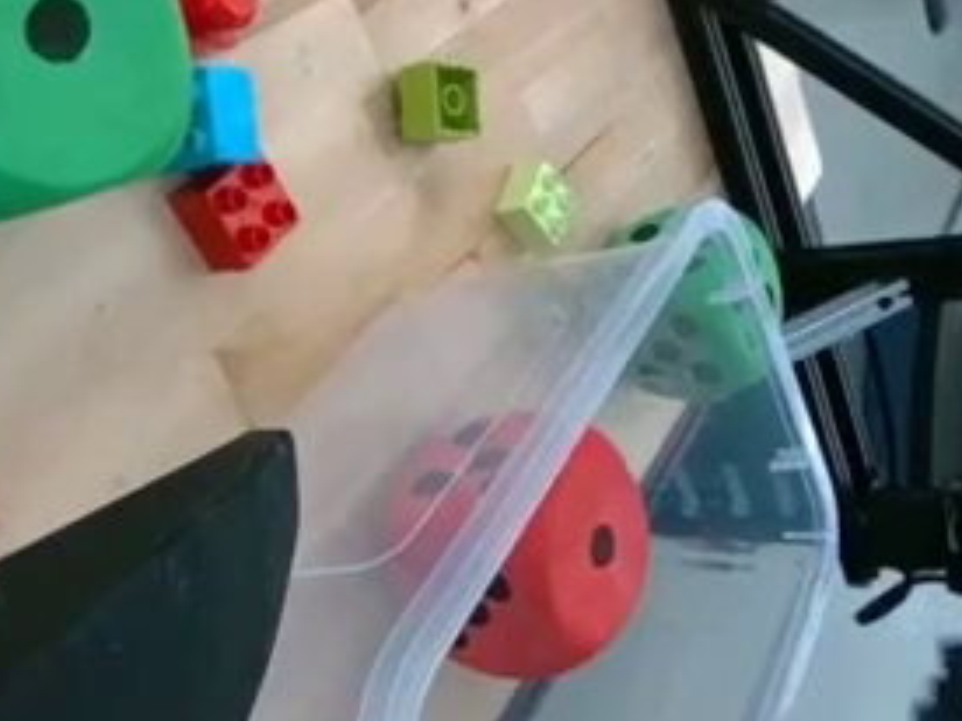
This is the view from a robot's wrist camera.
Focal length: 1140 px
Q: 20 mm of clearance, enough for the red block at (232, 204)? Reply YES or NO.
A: NO.
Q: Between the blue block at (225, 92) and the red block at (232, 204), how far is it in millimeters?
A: 38 mm.
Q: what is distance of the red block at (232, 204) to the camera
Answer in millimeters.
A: 384 mm.
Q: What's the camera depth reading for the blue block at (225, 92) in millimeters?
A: 371 mm.
